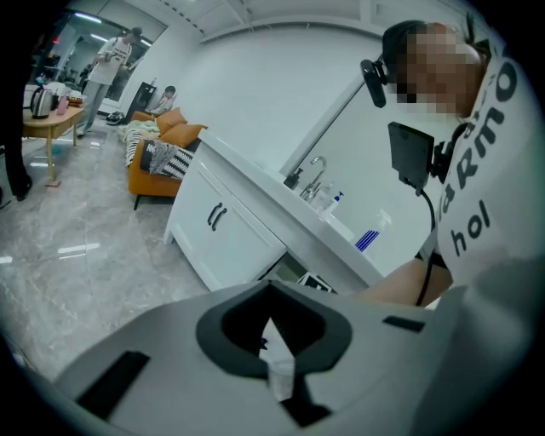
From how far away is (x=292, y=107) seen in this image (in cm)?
81.8

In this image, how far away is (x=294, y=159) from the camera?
91.9 centimetres

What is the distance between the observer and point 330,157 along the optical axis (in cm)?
91.1

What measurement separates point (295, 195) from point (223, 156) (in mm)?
313

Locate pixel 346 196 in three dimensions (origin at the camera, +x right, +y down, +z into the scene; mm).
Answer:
(573, -165, 896)

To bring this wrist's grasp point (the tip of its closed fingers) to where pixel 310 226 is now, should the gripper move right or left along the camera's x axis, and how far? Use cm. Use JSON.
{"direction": "right", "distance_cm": 9.9}

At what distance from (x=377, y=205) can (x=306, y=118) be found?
83.3 centimetres

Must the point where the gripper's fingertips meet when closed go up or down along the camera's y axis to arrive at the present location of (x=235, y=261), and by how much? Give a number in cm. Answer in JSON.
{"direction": "down", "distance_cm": 12.8}

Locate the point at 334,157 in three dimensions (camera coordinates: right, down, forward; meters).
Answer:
(0.498, -0.480, 0.901)

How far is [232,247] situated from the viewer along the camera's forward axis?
19.85 inches

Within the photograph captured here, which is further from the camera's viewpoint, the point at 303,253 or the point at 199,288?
the point at 199,288

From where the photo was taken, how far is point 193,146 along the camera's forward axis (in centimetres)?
111.9

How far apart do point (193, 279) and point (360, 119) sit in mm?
1712

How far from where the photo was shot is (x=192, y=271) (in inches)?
28.62

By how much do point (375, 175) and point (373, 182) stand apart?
0.06m

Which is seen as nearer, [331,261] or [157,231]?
[331,261]

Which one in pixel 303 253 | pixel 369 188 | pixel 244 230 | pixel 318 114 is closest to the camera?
pixel 303 253

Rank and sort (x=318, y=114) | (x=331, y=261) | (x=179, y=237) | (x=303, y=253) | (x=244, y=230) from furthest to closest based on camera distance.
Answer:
(x=318, y=114) → (x=179, y=237) → (x=244, y=230) → (x=303, y=253) → (x=331, y=261)

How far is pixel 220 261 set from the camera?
0.54 m

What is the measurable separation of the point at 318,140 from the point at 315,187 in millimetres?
523

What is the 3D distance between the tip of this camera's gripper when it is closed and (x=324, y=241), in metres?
0.26

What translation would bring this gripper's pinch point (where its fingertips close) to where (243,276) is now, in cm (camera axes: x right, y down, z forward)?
(-11.8, 18.6, 38.3)

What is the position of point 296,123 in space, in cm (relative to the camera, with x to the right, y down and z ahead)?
(19.1, -70.3, 81.8)

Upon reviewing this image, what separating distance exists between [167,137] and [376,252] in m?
2.29

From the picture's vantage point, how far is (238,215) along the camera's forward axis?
0.48m

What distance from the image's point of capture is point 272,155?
908 millimetres
